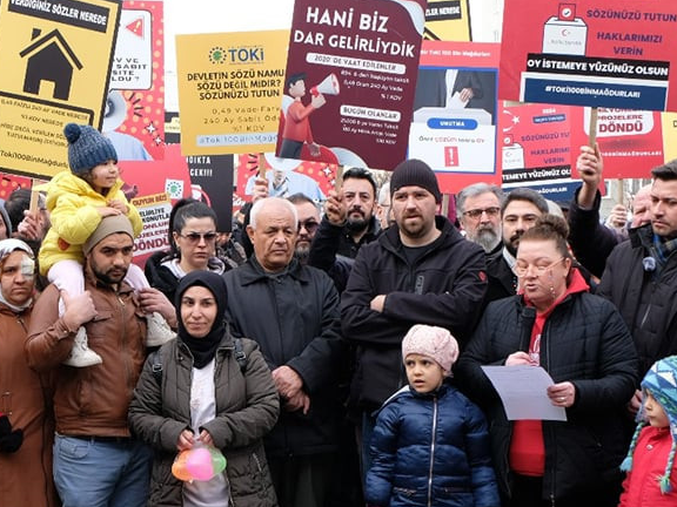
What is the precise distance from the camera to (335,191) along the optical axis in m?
8.67

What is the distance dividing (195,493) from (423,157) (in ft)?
16.1

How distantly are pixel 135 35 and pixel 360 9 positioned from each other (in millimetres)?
5461

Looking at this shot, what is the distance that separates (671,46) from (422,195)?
2024 millimetres

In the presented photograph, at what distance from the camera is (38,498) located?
6.75 metres

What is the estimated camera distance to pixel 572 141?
42.4 ft

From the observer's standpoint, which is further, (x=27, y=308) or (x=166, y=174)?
(x=166, y=174)

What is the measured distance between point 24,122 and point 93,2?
101 cm

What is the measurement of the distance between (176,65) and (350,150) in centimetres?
206

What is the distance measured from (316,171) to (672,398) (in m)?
8.40

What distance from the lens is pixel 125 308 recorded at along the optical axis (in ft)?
22.4

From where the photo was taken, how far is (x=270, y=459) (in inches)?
278

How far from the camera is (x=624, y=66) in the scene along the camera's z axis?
799 cm

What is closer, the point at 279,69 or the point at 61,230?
the point at 61,230

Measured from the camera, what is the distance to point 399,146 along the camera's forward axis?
8.54m

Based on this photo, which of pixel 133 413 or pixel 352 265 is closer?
pixel 133 413

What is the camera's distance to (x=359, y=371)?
7.06 metres

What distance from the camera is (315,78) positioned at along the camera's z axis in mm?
8498

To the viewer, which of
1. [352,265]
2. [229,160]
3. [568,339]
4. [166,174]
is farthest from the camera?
[229,160]

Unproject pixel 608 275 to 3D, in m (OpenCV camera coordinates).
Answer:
(1.44, 0.12, 7.16)

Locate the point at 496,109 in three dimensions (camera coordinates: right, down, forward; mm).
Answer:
(1273, -1166, 10706)

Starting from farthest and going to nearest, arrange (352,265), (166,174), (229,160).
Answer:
(229,160) → (166,174) → (352,265)

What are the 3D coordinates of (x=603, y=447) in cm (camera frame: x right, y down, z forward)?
(129, 95, 648)
